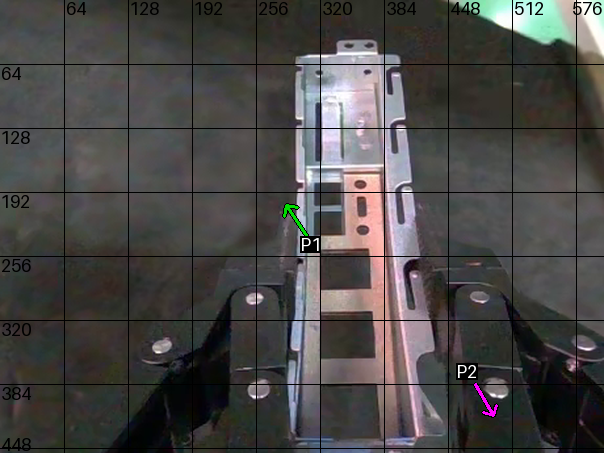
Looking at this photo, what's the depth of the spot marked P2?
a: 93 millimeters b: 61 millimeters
a
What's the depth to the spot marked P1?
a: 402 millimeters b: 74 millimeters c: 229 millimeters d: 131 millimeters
c
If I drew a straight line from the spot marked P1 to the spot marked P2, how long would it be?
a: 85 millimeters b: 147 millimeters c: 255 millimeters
b
